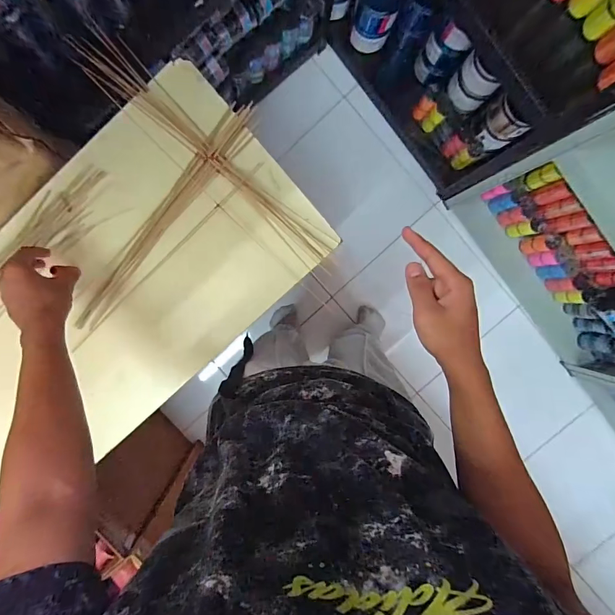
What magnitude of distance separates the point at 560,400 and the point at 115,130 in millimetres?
1873

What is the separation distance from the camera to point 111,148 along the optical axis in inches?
22.85

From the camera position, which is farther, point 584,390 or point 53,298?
point 584,390

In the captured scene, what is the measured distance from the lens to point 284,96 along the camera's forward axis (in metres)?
1.354

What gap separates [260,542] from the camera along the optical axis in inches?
8.90

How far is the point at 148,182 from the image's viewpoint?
0.610 meters

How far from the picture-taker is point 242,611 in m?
0.176

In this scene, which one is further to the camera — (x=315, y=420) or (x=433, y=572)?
(x=315, y=420)

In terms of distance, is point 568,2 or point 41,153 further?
point 568,2

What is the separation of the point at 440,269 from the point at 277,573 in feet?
1.069

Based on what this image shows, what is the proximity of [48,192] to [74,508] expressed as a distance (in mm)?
519

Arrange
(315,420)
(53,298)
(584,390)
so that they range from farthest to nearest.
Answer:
(584,390) → (53,298) → (315,420)

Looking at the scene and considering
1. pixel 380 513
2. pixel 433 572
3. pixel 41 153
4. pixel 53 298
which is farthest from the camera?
pixel 41 153

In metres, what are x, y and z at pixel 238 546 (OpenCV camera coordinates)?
(-0.045, 0.156, 0.220)

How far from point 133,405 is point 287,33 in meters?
1.179

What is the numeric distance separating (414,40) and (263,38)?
0.470 meters

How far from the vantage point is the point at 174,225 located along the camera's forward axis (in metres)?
0.593

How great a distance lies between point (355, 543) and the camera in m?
0.233

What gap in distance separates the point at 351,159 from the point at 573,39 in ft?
2.312

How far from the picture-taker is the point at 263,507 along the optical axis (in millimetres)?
261

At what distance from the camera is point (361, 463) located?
29.6cm

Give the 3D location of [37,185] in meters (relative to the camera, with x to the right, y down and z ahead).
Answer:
(-0.451, -0.202, 0.581)

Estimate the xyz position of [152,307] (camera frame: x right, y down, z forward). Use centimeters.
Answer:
(-27.9, 0.1, 62.3)
